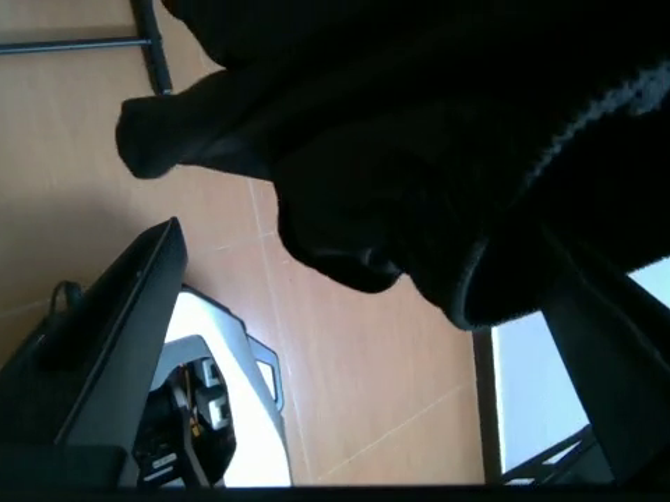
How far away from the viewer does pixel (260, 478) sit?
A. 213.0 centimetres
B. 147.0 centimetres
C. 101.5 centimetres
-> C.
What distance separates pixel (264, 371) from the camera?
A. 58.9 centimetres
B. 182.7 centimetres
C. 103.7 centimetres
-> C.
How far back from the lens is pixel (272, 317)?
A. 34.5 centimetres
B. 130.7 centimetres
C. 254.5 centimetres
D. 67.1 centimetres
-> B.
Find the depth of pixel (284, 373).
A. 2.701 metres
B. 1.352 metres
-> B.
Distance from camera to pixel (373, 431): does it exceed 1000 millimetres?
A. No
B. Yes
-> B.
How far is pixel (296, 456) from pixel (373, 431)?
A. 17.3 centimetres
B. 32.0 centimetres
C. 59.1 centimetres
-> B.
